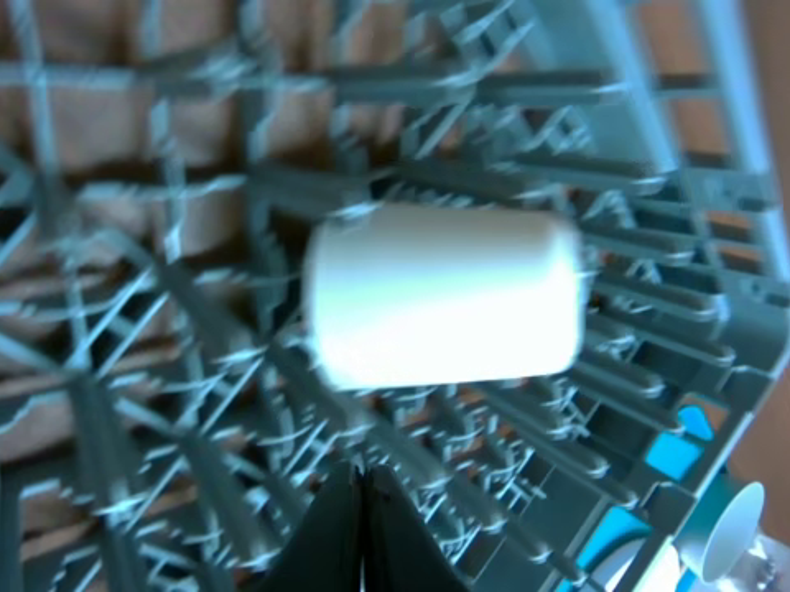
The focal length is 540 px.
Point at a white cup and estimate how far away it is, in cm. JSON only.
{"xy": [445, 286], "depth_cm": 17.2}
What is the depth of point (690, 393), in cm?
36.8
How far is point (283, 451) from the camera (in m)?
0.259
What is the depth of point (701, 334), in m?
0.382
